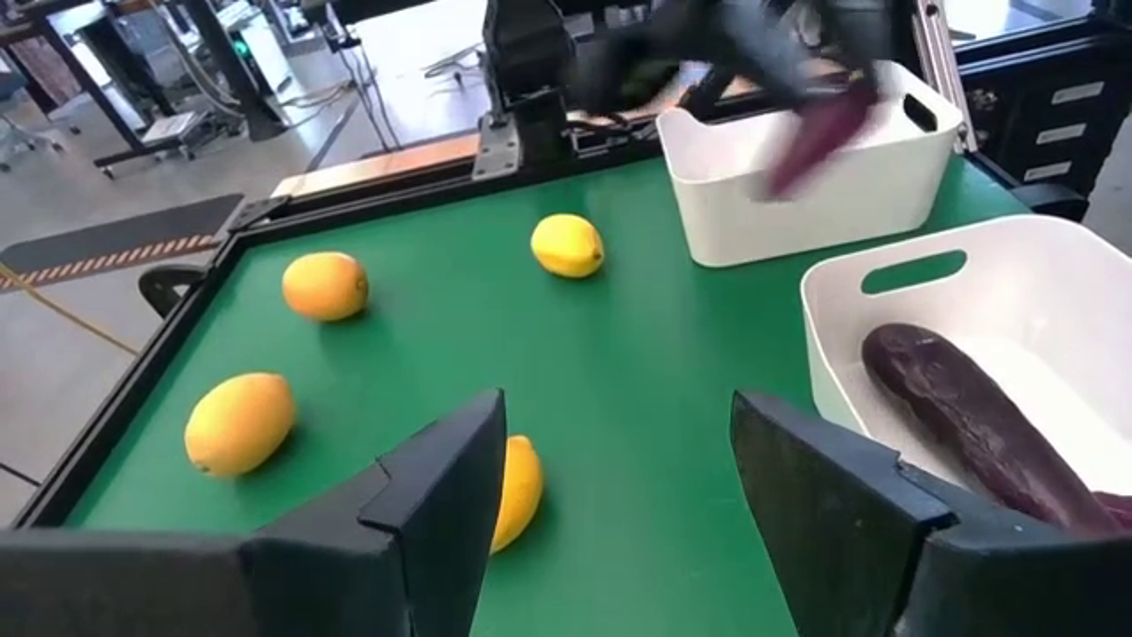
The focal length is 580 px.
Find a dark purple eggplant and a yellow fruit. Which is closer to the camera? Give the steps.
Dark purple eggplant: pixel (968, 416), depth ≈ 26.7 cm
Yellow fruit: pixel (241, 422), depth ≈ 37.2 cm
Depths: 26.7 < 37.2
Closer to the camera: dark purple eggplant
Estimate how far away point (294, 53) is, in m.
4.626
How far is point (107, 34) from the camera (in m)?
3.516
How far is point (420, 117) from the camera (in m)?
3.266
